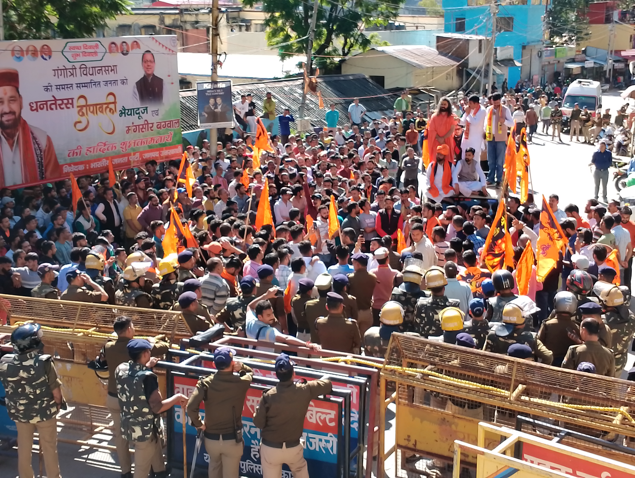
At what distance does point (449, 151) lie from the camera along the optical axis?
44.7ft

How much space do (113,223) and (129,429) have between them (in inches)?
277

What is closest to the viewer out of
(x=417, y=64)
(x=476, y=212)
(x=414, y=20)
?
(x=476, y=212)

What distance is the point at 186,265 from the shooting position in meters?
8.16

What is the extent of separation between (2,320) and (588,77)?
167ft

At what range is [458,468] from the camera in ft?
14.8

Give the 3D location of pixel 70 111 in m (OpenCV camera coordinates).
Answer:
(-5.17, -2.66, 14.86)

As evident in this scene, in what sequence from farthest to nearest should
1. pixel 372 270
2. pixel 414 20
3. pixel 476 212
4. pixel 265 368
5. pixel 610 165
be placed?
pixel 414 20
pixel 610 165
pixel 476 212
pixel 372 270
pixel 265 368

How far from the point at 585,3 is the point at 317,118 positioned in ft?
135

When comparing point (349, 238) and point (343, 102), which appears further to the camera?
point (343, 102)

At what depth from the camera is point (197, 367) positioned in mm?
6168

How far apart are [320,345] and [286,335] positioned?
394 mm

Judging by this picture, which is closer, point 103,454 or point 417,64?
point 103,454

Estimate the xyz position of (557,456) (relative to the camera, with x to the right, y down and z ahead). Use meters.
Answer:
(1.49, 1.36, 4.44)

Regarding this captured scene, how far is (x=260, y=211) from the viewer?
11.2 metres

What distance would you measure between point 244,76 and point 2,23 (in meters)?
20.1

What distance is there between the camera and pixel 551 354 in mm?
6422

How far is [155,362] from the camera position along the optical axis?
6.09m

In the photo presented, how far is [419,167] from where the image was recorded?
69.1 ft

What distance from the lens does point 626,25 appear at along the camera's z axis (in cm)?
5475

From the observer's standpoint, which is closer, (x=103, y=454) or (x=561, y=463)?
(x=561, y=463)

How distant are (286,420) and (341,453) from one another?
0.66 meters

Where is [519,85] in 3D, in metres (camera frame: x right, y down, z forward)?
(11.47, -8.71, 40.44)
